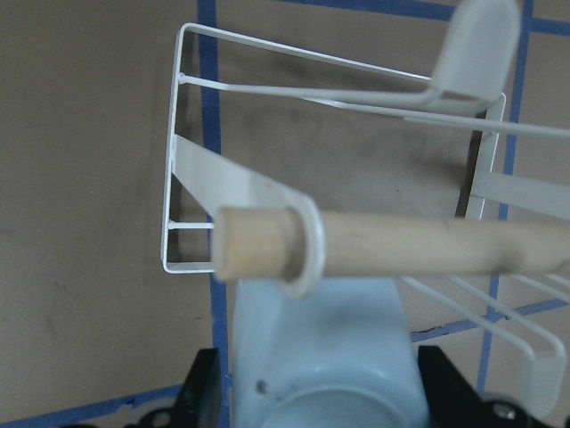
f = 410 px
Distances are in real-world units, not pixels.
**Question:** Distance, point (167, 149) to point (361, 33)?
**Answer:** 13.8 cm

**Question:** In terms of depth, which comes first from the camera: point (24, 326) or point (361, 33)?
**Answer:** point (24, 326)

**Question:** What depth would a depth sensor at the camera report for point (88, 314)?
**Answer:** 23.2 cm

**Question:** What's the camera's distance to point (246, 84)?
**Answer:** 23.5 cm

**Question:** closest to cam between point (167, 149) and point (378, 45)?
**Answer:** point (167, 149)

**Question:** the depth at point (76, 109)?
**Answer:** 20.8 cm

